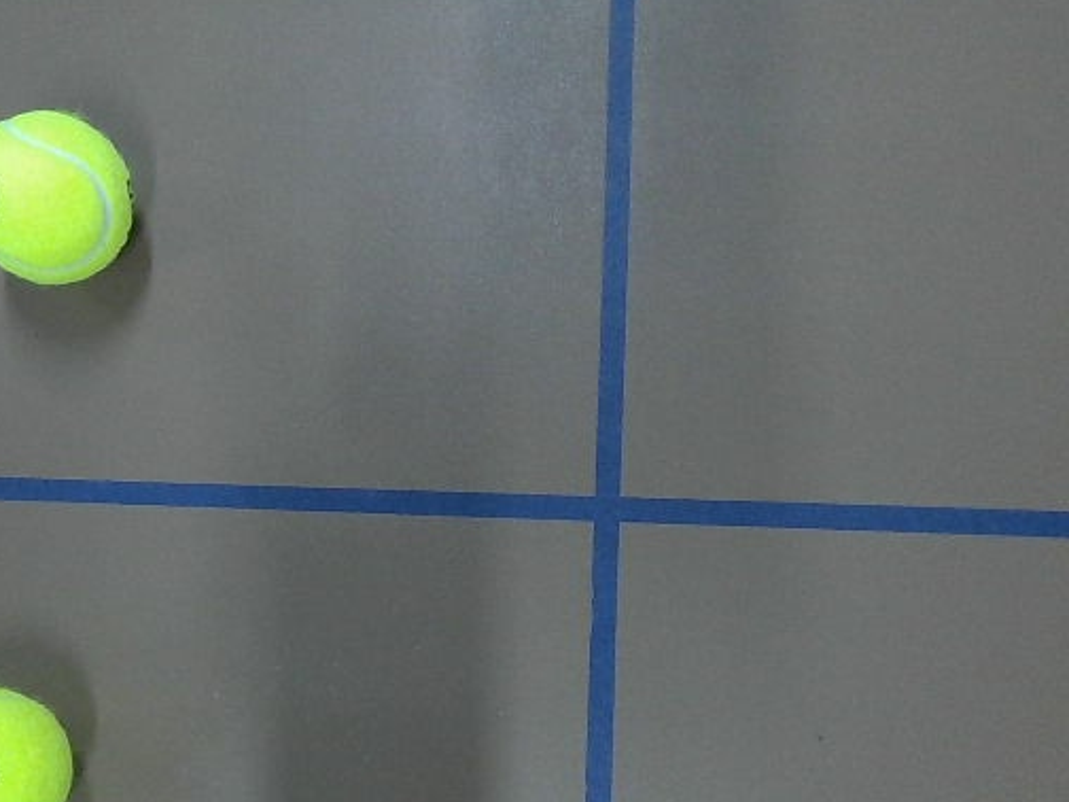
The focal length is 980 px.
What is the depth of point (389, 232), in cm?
41.9
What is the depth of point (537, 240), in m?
0.41
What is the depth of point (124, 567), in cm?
42.1
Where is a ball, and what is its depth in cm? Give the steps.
Pixel: (47, 202)
Edges: (46, 111), (46, 283)
Apparent span = 283 − 111 = 172 px
Physical span ≈ 6.7 cm
Distance from the camera = focal length × physical span ÷ apparent span = 980 × 6.7 ÷ 172 = 38.2 cm
